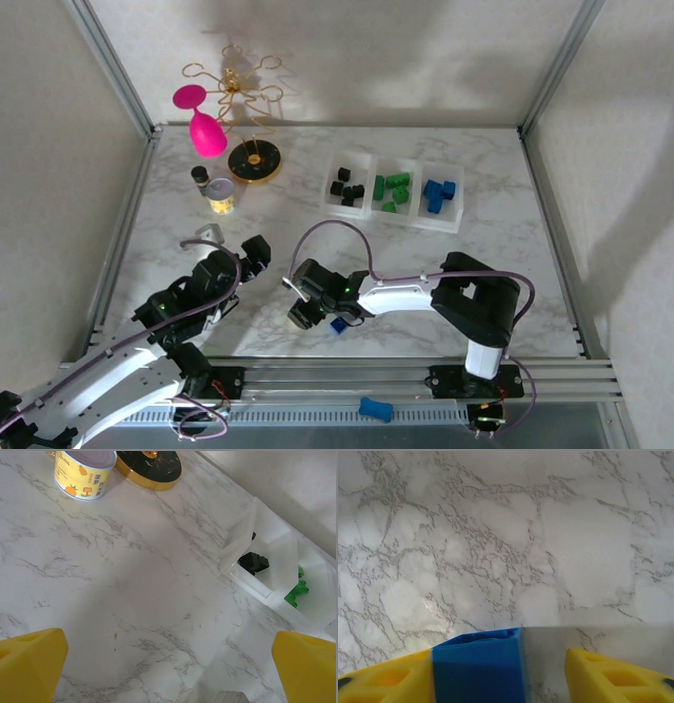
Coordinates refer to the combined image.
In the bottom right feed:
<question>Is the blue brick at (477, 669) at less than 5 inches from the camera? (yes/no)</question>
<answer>Yes</answer>
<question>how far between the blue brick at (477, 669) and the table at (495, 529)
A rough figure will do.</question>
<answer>Around 3 inches, point to point.</answer>
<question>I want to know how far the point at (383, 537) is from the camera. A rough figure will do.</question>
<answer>5 inches.</answer>
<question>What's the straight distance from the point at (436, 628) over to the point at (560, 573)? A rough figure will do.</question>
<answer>Estimated: 3 inches.</answer>
